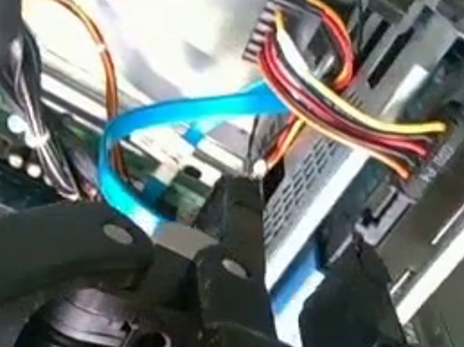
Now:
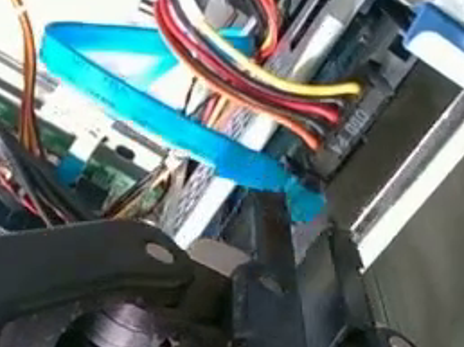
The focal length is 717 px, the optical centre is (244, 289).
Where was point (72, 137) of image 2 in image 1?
[157, 163]
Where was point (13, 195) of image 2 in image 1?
hidden
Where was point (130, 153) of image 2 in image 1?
[197, 173]
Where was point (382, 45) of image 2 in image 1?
[462, 88]
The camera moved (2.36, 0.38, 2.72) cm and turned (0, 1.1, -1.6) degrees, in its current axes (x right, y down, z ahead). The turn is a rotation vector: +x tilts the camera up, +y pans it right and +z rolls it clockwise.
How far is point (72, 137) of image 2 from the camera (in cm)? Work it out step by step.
Match in image 1: (157, 163)
Lens distortion: small
With the camera's turn undone = (157, 163) rotated by (0, -1.1, 1.6) degrees = (147, 160)
Shift in x = 147 - 72 = 75 px
Pixels from centre = 147 - 244 = -97 px
Depth = (focal length * move right - pixels from centre * move ahead) / shift = (717 * 2.36 - (-97) * 2.72) / 75 = (1692.12 - (-263.84)) / 75 = 1955.96 / 75 = 26.1 cm
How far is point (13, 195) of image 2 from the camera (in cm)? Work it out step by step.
Match in image 1: hidden, so can't triangulate
Depth by eye ~ 26.7 cm
